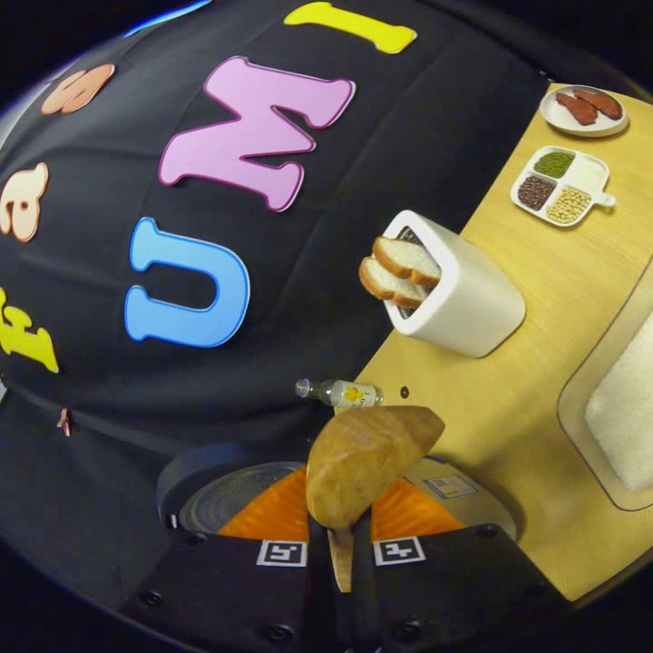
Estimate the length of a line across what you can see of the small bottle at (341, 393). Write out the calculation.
True size ≈ 17.6 cm
Opposite edges: (295, 392), (380, 395)
Size in the image = √((380 − 295)² + (395 − 392)²) = 85 px
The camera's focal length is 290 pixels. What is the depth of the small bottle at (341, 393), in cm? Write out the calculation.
Distance = focal length × true size ÷ size in the image = 290 × 17.6 ÷ 85 = 60.0 cm
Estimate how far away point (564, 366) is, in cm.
27.1
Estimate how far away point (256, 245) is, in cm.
56.1
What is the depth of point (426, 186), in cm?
52.2
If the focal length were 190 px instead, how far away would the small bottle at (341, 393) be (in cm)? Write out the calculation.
Distance = focal length × true size ÷ size in the image = 190 × 17.6 ÷ 85 = 39.3 cm
